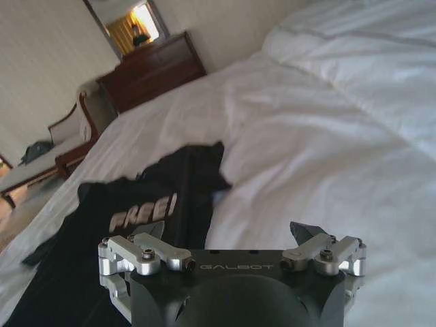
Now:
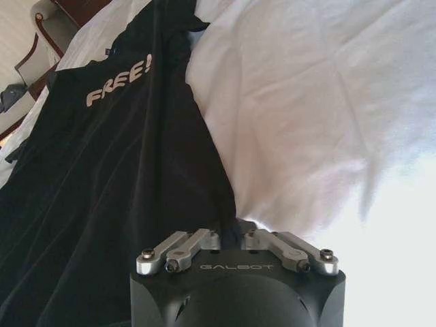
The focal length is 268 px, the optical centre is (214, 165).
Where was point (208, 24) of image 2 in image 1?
[231, 186]
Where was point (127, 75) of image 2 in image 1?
[152, 210]
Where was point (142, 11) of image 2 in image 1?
[175, 152]
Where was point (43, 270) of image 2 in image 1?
out of view
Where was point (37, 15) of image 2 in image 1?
[82, 92]
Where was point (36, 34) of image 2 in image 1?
[76, 104]
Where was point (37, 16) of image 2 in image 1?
[81, 93]
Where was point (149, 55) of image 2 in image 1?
[175, 195]
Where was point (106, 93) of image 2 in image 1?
[129, 224]
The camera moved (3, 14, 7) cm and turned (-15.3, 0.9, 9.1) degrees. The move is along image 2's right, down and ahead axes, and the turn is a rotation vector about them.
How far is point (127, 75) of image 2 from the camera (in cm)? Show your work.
Same point in image 1: (152, 210)
Lens distortion: small
Without the rotation = (152, 210) rotated by (15.3, -0.9, -9.1) degrees = (151, 148)
Shift in y = 148 - 75 = 73 px
Pixels from centre = 148 - 165 = -17 px
Depth = (focal length × move down - pixels from centre × move ahead) / shift = (268 × 14 - (-17) × 7) / 73 = (3752 - (-119)) / 73 = 3871 / 73 = 53.0 cm
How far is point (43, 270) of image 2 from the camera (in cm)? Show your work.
Same point in image 1: out of view, so can't triangulate
Depth ≈ 27.4 cm
